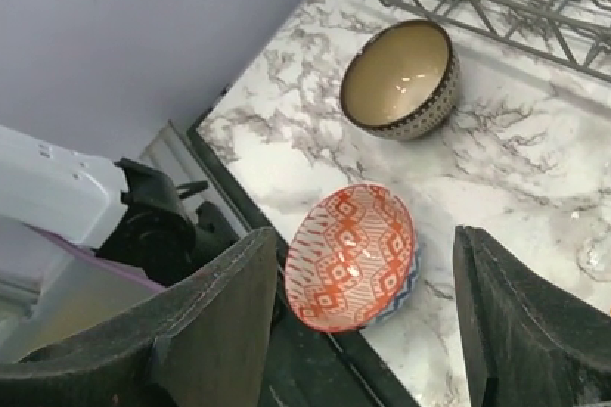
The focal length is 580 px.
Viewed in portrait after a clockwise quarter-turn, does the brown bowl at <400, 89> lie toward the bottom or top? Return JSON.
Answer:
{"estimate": "bottom"}
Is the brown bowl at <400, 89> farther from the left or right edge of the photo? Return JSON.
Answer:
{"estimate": "left"}
